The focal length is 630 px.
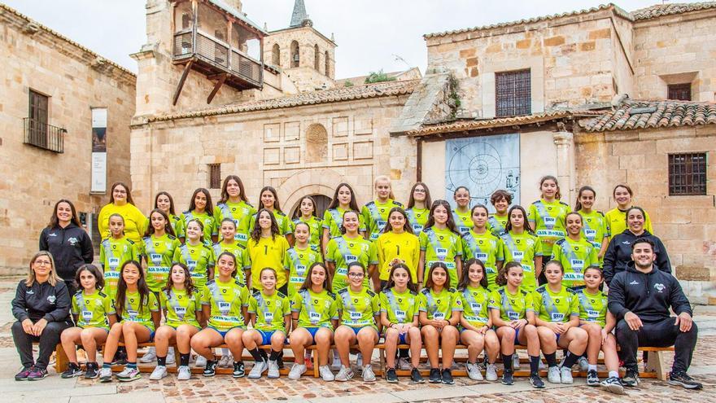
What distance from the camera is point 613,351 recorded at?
5828 millimetres

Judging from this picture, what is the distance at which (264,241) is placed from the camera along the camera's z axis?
7.07m

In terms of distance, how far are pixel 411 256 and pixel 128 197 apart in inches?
133

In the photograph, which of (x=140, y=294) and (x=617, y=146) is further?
(x=617, y=146)

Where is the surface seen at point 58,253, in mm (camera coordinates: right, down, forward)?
(-3270, 569, 6898)

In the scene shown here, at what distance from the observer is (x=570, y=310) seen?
20.3 ft

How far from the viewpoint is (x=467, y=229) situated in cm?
739

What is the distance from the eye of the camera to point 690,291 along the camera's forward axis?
11688 millimetres

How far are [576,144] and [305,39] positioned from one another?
35887 millimetres

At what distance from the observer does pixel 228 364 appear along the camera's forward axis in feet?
21.3

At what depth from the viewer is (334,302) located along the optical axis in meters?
6.40

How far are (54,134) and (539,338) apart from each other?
16.9m

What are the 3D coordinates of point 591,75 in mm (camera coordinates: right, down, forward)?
(5145, -2774, 13875)

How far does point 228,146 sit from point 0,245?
638cm

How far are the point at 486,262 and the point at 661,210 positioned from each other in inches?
271

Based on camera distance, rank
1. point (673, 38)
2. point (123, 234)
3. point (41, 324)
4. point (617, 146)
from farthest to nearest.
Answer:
point (673, 38), point (617, 146), point (123, 234), point (41, 324)

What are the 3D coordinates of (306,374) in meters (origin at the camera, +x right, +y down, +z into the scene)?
(-0.51, 1.69, 6.19)

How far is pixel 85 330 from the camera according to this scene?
19.9ft

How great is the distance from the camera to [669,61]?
53.5 ft

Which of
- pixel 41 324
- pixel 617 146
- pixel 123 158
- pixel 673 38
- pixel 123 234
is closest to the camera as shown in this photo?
pixel 41 324

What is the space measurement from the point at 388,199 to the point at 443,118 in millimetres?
7528

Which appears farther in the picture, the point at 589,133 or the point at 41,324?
the point at 589,133

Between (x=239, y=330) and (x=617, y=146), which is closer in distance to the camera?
(x=239, y=330)
